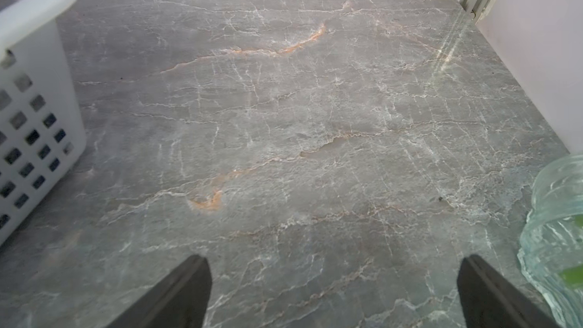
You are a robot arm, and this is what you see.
The shallow whitish perforated plastic basket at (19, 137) is positioned to the gripper's left.
Viewed through the wrist-mounted camera, the shallow whitish perforated plastic basket is displaced vertically from the gripper's boresight by one inch up.
The depth of the shallow whitish perforated plastic basket is five inches.
